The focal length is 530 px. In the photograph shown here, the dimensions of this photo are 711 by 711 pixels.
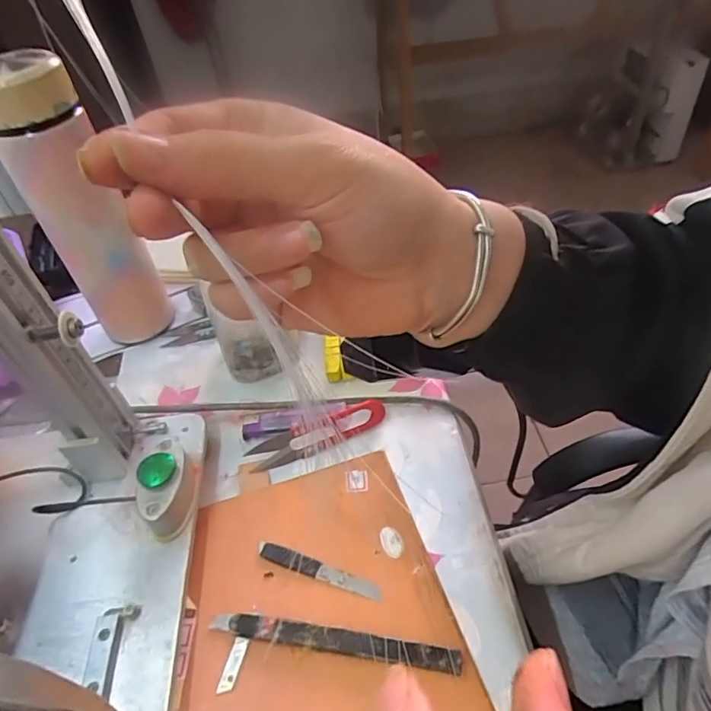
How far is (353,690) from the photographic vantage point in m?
0.269

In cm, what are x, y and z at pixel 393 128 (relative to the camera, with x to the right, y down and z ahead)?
(15.0, -88.4, 204.4)

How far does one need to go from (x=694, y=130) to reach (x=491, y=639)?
6.735 ft

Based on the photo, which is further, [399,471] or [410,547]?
[399,471]

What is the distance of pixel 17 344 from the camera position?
27.1 cm

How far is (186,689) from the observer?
10.98 inches

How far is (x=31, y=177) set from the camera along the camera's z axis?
35.6 cm

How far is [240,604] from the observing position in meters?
0.306

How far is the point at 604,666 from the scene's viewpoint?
0.340 meters

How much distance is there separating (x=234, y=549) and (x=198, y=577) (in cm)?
2.5

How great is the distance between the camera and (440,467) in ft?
1.176

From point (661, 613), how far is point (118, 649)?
292mm

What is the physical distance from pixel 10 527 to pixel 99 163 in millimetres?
304

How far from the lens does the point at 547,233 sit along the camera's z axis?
0.758ft

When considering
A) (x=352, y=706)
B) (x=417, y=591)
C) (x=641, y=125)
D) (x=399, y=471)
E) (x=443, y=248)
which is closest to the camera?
(x=443, y=248)

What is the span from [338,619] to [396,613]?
3.2 cm

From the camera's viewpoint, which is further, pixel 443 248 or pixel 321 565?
pixel 321 565

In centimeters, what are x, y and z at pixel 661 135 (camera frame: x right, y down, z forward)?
(104.4, -75.1, 178.9)

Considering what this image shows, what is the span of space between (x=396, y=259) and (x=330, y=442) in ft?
0.714

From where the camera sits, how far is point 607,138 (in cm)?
180.2

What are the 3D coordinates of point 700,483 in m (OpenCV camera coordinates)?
(0.134, 0.050, 0.204)

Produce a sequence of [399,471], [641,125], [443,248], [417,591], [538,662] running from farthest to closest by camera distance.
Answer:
[641,125], [399,471], [417,591], [443,248], [538,662]

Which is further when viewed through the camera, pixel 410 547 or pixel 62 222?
pixel 62 222
